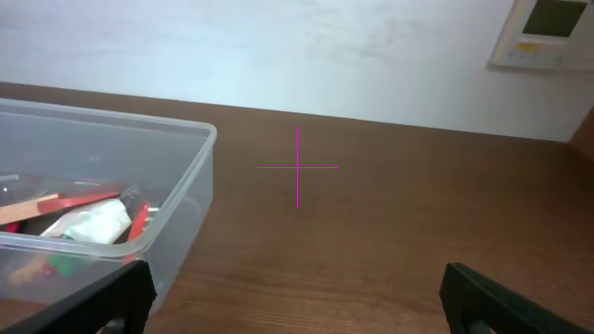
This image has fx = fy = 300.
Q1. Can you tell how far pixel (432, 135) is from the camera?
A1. About 59.4 cm

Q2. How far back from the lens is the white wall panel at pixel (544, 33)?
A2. About 50.4 cm

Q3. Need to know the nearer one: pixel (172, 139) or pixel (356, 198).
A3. Pixel (172, 139)

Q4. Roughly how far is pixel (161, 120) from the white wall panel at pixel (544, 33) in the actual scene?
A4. About 62.0 cm

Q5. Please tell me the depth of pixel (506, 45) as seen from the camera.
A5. About 52.0 cm

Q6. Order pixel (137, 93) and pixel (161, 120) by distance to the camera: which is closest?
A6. Pixel (161, 120)

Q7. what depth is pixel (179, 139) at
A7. About 34.2 cm

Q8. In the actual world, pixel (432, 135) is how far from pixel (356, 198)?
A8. About 28.2 cm

